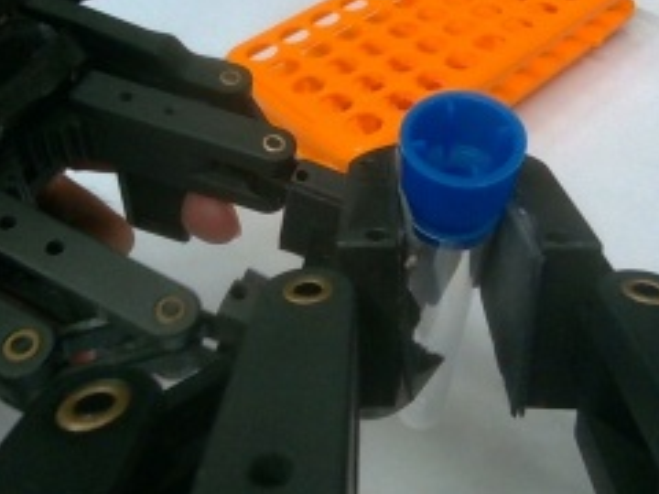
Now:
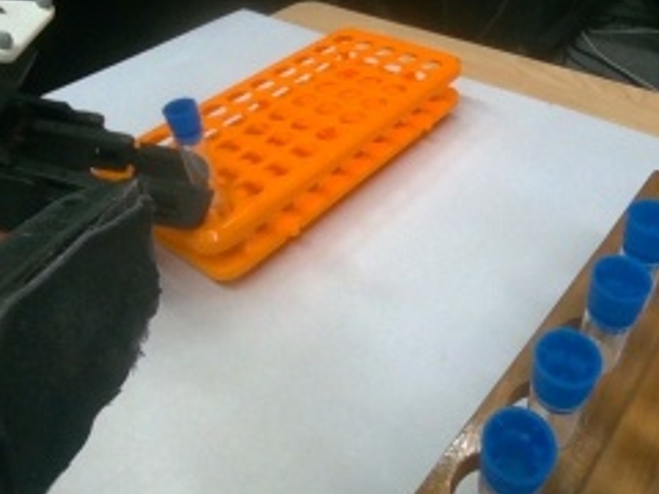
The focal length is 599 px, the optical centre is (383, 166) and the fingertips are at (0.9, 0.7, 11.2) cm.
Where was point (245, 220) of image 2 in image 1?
[394, 139]
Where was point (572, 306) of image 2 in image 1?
out of view
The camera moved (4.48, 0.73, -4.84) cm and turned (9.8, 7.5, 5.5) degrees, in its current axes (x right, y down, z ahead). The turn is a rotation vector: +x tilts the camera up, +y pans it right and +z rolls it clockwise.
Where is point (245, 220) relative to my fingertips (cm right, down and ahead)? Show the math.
Same point in image 1: (394, 139)
Lens distortion: small
Corrected for the turn = (394, 139) rotated by (-9.8, -7.5, -5.5) degrees = (317, 245)
Parallax in x = 317 - 245 = 72 px
Pixels from centre = 317 - 383 = -66 px
Depth = (focal length * move right - pixels from centre * move ahead) / parallax = (599 * 4.48 - (-66) * (-4.84)) / 72 = (2683.52 - 319.44) / 72 = 2364.08 / 72 = 32.8 cm
Right of the camera = (x - centre x) * depth / focal length = (245 - 383) * 32.8 / 599 = -7.6 cm
Down from the camera = (y - centre y) * depth / focal length = (220 - 166) * 32.8 / 599 = 3.0 cm
Offset = (right, down, depth) - fingertips = (-7.6, 3.0, 32.8) - (0.9, 0.7, 11.2) = (-8.5, 2.3, 21.6) cm
Is that point where the fingertips would close? no
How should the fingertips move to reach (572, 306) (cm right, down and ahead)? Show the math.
Same point in image 1: out of view, so can't triangulate
Estimated depth ≈ 20.6 cm
Right of the camera = (x - centre x) * depth / focal length = (572 - 383) * 20.6 / 599 = 6.5 cm
Down from the camera = (y - centre y) * depth / focal length = (306 - 166) * 20.6 / 599 = 4.8 cm
Offset = (right, down, depth) - fingertips = (6.5, 4.8, 20.6) - (0.9, 0.7, 11.2) = (5.6, 4.1, 9.4) cm
Is that point where the fingertips would close? no
